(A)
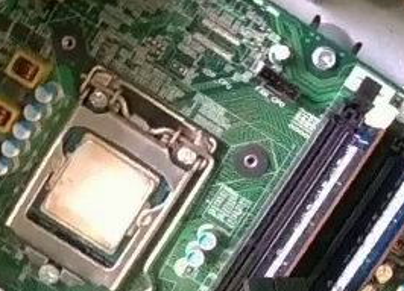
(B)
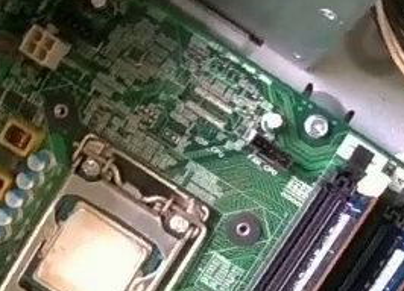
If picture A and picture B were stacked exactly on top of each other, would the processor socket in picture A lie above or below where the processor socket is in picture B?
above
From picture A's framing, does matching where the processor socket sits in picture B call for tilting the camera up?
yes
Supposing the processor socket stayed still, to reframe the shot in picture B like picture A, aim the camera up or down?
down
